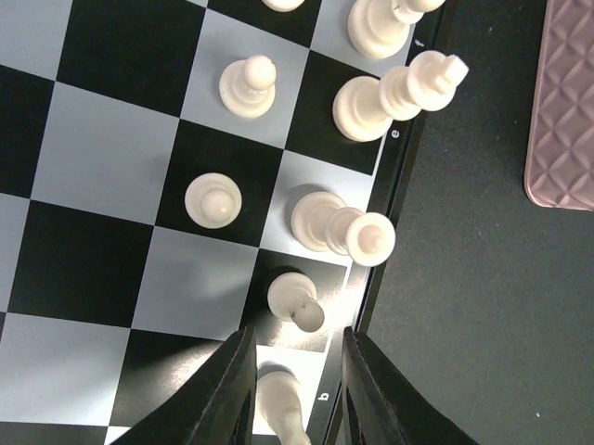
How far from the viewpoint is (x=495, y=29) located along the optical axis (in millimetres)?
147

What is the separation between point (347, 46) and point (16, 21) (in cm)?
8.9

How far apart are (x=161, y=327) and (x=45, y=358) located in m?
0.03

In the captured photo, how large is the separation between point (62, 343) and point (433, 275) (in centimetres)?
13.5

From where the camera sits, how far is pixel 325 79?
0.370 feet

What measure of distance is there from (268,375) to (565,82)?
161 mm

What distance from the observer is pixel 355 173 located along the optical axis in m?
0.12

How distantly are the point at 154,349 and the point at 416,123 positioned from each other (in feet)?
0.37

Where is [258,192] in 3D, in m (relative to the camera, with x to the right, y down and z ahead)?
(-0.012, -0.010, 0.112)

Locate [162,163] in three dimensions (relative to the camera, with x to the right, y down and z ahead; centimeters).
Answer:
(-3.8, -1.7, 10.3)

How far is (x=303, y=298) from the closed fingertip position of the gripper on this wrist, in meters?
0.01

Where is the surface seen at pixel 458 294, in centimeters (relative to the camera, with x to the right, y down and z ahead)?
(7.0, 3.1, 15.9)

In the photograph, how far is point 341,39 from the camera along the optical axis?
0.370ft

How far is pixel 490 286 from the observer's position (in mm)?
164

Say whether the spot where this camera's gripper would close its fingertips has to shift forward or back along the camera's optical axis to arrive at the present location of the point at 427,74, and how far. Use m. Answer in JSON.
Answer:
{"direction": "back", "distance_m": 0.017}

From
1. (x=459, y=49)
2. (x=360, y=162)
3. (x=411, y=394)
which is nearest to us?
(x=411, y=394)

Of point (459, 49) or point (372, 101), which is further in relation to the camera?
point (459, 49)

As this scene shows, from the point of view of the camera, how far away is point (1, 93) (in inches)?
3.55

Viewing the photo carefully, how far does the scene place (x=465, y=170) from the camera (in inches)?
5.99

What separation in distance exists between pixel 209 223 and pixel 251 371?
0.133 feet

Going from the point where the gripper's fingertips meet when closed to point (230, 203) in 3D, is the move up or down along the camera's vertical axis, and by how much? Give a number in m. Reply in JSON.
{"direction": "up", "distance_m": 0.038}

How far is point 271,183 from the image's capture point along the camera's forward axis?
0.369 feet

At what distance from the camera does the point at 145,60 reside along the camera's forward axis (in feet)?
0.32

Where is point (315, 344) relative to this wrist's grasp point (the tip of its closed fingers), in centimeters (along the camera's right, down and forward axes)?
(0.5, 0.8, 2.9)

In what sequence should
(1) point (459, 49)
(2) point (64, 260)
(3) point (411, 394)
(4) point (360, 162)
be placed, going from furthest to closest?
1. (1) point (459, 49)
2. (4) point (360, 162)
3. (2) point (64, 260)
4. (3) point (411, 394)

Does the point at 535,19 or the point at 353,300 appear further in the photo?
the point at 535,19

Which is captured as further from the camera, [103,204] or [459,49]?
[459,49]
